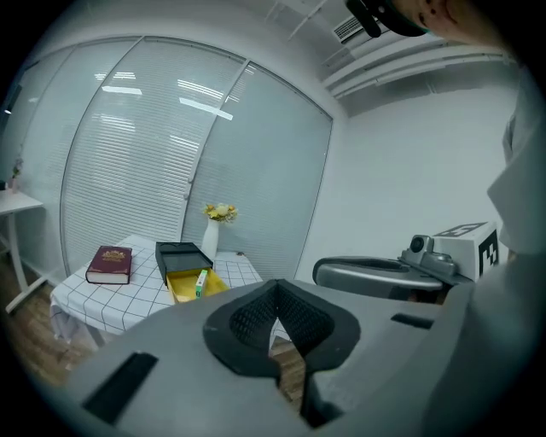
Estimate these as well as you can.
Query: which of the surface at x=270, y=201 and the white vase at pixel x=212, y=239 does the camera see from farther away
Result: The surface at x=270, y=201.
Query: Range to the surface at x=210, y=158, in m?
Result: 0.773 m.
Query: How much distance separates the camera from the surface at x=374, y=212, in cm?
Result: 89.5 cm.
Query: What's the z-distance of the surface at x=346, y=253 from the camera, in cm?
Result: 100.0 cm.
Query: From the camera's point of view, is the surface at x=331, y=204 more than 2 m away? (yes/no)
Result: No.
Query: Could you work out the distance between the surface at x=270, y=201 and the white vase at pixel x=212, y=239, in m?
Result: 0.538 m.
